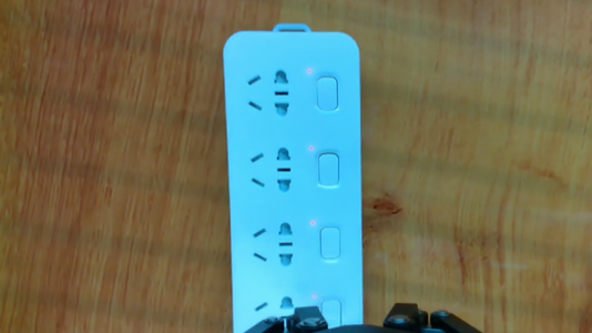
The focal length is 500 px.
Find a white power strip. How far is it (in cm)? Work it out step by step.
Position in the image: (292, 66)
Edge pixels: (229, 181), (360, 176)
Size in pixels = sqrt((360 - 229)^2 + (181 - 176)^2) = 131 px
Physical size ≈ 7.3 cm
Depth = focal length * physical size / size in pixels = 500 * 7.3 / 131 = 27.9 cm
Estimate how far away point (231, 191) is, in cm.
27.9
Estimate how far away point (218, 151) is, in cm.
30.5
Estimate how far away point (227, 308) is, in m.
0.315
